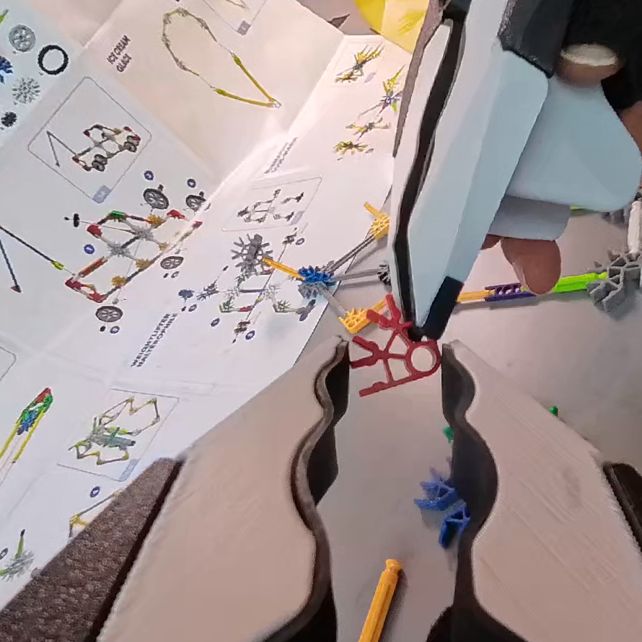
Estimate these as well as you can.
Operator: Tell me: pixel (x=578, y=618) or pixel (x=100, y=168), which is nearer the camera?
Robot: pixel (x=578, y=618)
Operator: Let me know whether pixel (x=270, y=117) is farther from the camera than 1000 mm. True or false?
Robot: false
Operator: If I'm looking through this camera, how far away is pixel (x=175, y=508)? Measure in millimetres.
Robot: 87 mm
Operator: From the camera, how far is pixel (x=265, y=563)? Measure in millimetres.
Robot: 75 mm
